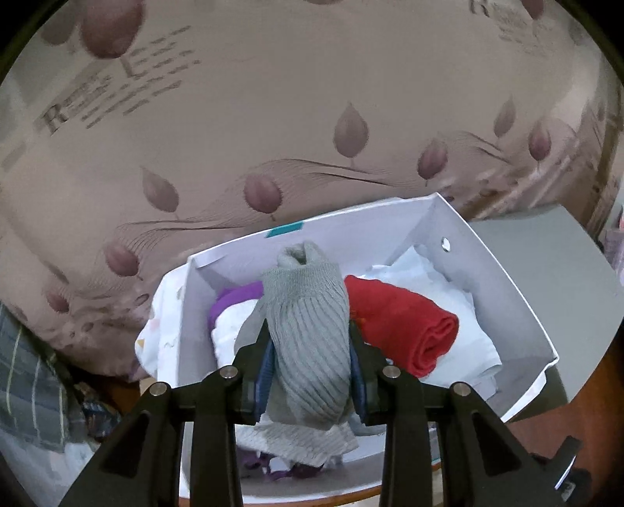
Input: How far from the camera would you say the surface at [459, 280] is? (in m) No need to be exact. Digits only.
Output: 0.24
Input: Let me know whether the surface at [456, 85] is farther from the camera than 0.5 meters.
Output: no
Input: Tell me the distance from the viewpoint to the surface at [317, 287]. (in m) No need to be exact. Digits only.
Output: 0.11
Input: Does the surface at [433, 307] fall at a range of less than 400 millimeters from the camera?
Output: yes
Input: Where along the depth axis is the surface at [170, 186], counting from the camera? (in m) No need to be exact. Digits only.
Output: 0.30
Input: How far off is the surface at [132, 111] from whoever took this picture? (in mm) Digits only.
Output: 187
